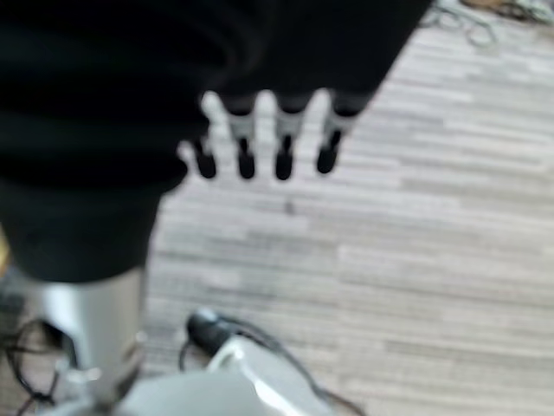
depth separation point (x=369, y=364) to point (x=544, y=123): 25.4 cm
depth to point (x=429, y=207): 55.4 cm
estimated depth of point (x=493, y=79): 74.3 cm
